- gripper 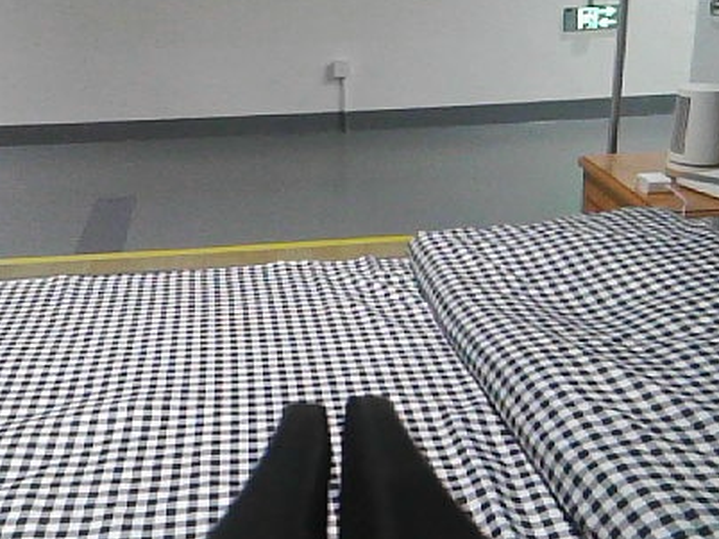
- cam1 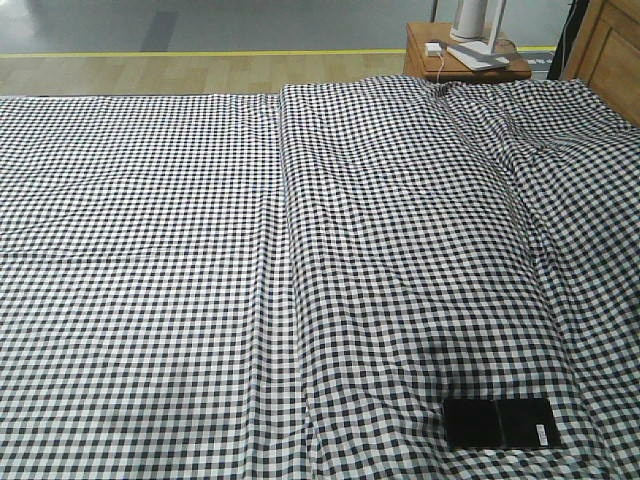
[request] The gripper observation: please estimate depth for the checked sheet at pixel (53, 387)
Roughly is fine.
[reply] 1.13m
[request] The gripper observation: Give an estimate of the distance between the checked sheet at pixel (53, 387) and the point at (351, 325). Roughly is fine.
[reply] 0.42m
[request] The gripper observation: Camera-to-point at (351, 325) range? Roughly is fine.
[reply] 1.29m
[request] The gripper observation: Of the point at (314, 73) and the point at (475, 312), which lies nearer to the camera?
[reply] the point at (475, 312)
